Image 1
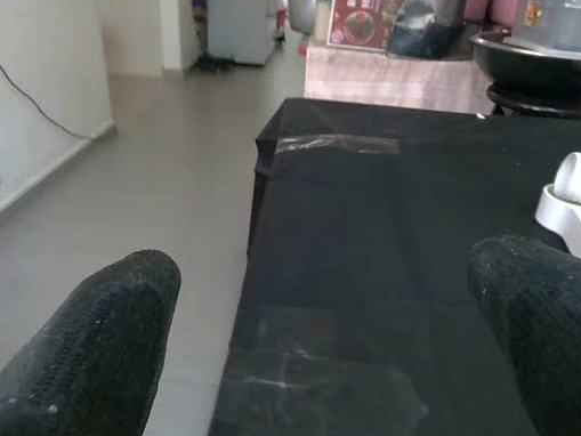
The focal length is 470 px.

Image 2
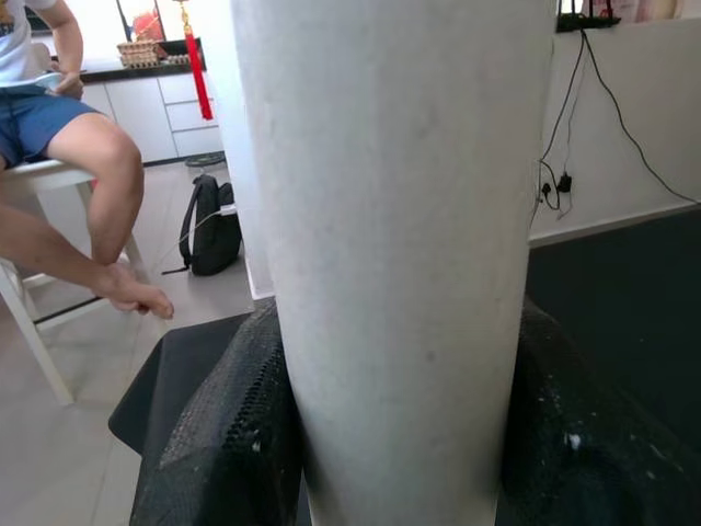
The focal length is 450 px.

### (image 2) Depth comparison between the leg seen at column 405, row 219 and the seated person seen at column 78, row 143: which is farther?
The seated person

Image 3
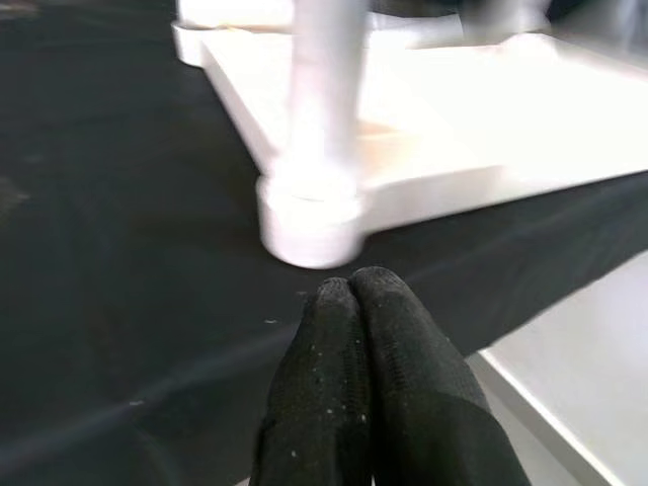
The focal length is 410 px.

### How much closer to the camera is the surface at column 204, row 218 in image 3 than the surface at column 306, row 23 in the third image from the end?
120.0 centimeters

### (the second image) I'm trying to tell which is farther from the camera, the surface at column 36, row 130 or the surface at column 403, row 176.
The surface at column 36, row 130

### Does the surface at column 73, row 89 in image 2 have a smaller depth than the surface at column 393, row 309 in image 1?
No

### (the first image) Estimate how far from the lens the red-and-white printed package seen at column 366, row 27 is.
Approx. 128.0 centimeters

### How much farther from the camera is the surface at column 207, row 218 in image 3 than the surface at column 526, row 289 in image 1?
17.1 centimeters

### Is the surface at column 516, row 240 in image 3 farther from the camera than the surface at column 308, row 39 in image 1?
No

